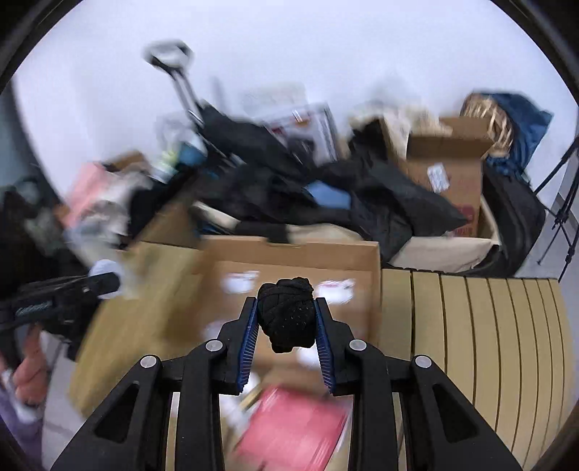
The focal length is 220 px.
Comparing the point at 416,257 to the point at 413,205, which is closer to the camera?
the point at 413,205

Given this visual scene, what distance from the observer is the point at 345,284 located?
13.92 inches

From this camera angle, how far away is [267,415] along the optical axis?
0.20 metres

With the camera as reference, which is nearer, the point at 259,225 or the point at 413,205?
the point at 413,205

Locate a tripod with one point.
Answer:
(565, 217)

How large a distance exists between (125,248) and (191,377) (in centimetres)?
69.1

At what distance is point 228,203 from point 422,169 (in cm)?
47.8

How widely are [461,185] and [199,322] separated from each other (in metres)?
0.61

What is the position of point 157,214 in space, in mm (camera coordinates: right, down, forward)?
(-409, -98, 615)

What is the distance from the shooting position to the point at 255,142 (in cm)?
60.1

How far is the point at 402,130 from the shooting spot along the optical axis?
1.322ft

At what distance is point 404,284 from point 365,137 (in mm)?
435

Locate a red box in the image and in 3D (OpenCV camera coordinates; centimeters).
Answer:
[290, 428], at (0.4, 20.2, 18.5)

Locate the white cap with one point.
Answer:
(103, 268)

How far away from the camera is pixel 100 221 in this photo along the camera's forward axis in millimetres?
582

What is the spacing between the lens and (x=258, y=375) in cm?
28.1

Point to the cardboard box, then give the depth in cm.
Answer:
(290,254), 38.0 cm

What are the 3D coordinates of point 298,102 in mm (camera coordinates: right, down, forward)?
(43, -502, 666)

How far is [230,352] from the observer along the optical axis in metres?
0.07

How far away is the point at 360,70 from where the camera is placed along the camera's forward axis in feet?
1.68

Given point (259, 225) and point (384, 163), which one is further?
point (259, 225)

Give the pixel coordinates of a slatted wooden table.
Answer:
(470, 326)
